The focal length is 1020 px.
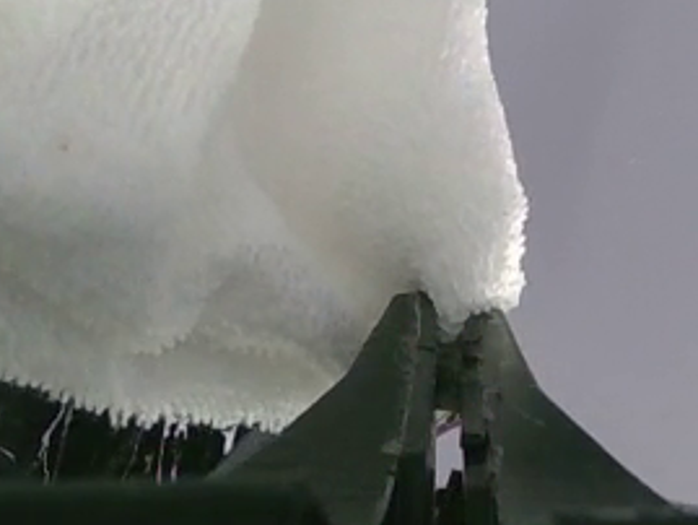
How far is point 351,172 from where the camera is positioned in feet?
0.468

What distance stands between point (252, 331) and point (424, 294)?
2.6 centimetres

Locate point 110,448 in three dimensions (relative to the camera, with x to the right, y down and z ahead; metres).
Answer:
(-0.055, 0.043, 0.249)

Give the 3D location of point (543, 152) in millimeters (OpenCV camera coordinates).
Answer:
(148, -83, 753)

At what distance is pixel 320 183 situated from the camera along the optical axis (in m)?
0.143

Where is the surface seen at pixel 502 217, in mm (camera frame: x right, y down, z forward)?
(22, -6, 143)

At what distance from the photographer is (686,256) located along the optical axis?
0.746 meters

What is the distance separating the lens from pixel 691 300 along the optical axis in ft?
2.465

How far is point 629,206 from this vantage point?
29.43 inches

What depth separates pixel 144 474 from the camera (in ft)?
0.911

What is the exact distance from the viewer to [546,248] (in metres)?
0.770

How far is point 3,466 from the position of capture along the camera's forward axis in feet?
0.653

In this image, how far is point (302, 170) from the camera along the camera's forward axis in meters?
0.143

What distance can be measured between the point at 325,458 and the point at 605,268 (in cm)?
70.5
